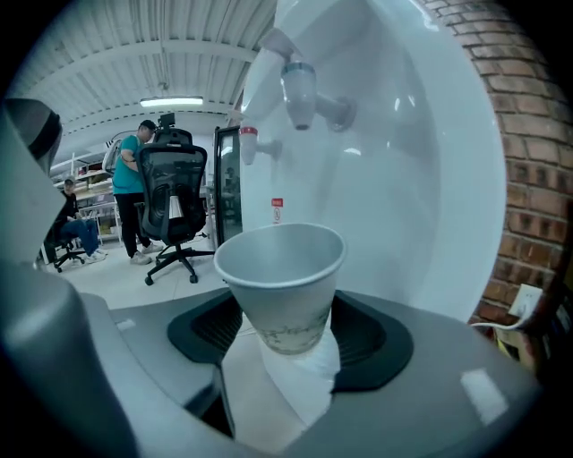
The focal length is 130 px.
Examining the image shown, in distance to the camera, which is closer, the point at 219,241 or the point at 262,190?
the point at 262,190

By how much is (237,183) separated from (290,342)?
0.820 m

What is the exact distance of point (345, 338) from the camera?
62mm

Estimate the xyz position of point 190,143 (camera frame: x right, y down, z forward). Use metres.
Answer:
(-0.724, -0.610, 0.780)

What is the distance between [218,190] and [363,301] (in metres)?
0.887

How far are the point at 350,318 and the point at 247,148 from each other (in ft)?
0.618

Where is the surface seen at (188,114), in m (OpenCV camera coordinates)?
(-2.205, -2.458, 2.067)

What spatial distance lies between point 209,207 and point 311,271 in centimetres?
138.3

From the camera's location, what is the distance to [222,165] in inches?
29.08

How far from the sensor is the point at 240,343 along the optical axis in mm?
455

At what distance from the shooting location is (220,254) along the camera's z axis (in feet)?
0.228

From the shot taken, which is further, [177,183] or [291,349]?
[177,183]

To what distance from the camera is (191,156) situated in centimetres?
77.9

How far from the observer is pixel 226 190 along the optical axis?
2.525 ft

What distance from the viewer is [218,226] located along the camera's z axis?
0.812 m

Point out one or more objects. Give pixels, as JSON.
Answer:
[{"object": "tap", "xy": [300, 90]}, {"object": "cup", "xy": [285, 277]}]

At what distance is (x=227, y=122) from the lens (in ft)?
8.277

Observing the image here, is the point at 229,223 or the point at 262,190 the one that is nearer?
the point at 262,190
